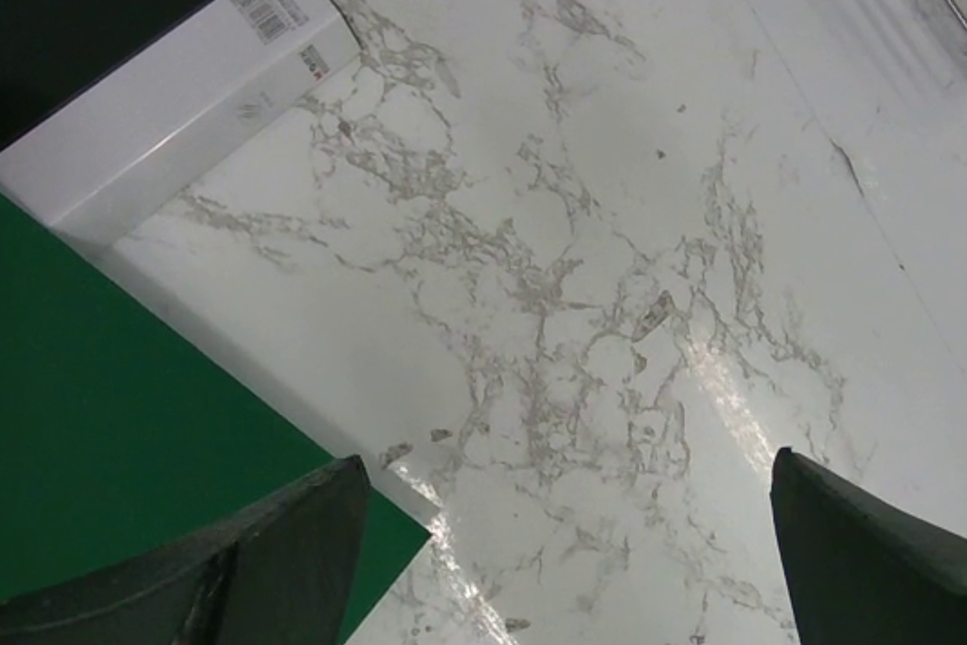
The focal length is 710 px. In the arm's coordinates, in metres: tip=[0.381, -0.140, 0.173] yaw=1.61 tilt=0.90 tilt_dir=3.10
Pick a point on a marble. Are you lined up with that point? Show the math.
Marble: at (564, 491)
Going straight down, the gripper lands at: (536, 433)
Error right in the picture ≈ 0.012 m
Error up in the picture ≈ -0.025 m
Picture right, in the arm's axes = (cos(yaw), sin(yaw)) = (cos(1.61), sin(1.61)) = (-0.039, 0.999)
Picture up, in the arm's axes = (-sin(yaw), cos(yaw)) = (-0.999, -0.039)
Move = error right * picture right + error up * picture up = 0.012 * (-0.039, 0.999) + (-0.025) * (-0.999, -0.039) = (0.025, 0.013) m
Target = tip + move = (0.381, -0.140) + (0.025, 0.013) = (0.406, -0.127) m
Distance to move = sqrt(0.025^2 + 0.013^2) = 0.028 m
Lined up (within 0.02 m)? 0.028 >= 0.02, so no
